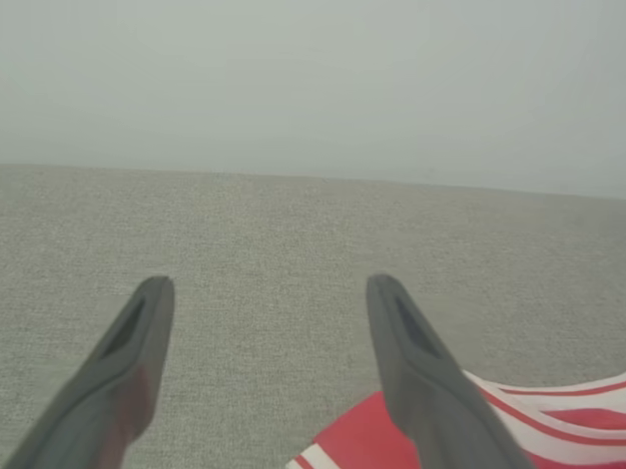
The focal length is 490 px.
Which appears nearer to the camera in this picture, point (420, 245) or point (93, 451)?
point (93, 451)

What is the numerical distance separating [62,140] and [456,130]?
0.501 m

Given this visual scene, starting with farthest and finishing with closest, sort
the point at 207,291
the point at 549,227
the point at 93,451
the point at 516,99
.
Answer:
the point at 516,99
the point at 549,227
the point at 207,291
the point at 93,451

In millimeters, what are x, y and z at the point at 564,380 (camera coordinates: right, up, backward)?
(142, -83, -279)

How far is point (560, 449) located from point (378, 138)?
0.477 metres

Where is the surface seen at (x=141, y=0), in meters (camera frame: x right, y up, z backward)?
(-0.187, 0.254, -0.529)

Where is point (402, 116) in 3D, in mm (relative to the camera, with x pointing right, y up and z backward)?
(112, 150, -636)

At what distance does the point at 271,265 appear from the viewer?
0.335 m

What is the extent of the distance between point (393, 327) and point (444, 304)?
244 mm

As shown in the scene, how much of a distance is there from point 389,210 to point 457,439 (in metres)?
0.377

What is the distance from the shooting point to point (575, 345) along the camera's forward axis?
0.305 metres

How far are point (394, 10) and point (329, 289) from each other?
15.43 inches

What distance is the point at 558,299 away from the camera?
1.122 ft

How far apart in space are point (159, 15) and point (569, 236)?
1.546 feet

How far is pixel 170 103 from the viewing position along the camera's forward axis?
58.9cm

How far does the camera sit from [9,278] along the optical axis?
29.1 cm

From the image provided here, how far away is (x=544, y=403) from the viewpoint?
258mm

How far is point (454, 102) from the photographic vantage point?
63.5 cm

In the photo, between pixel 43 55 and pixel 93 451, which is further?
pixel 43 55

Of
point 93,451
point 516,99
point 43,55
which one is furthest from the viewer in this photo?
point 516,99

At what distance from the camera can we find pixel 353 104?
24.37 inches

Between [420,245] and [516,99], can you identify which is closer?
[420,245]

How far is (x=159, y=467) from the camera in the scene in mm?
204
